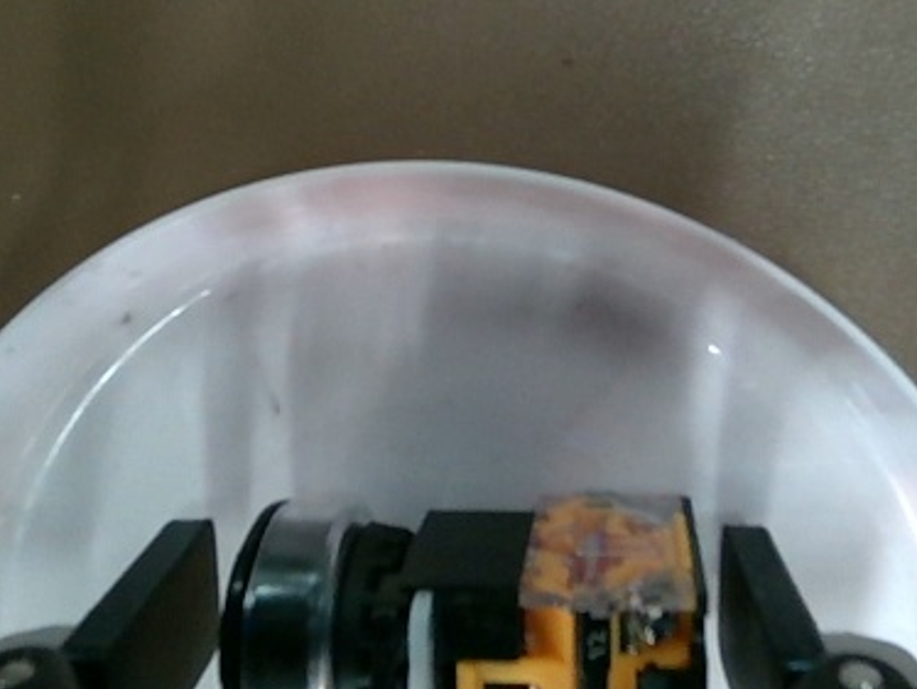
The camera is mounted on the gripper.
> Should the gripper move down or up in the image to stay away from the plate located at column 489, row 310?
down
> Does shifting the gripper rightward move it toward the switch located at column 560, row 653?
yes
> Could you work out how the switch located at column 560, row 653 must move to reach the plate located at column 489, row 310, in terms of the camera's left/right, up/down and forward/back? Use mm.
11 millimetres to the left, then 42 millimetres up, then 28 millimetres forward
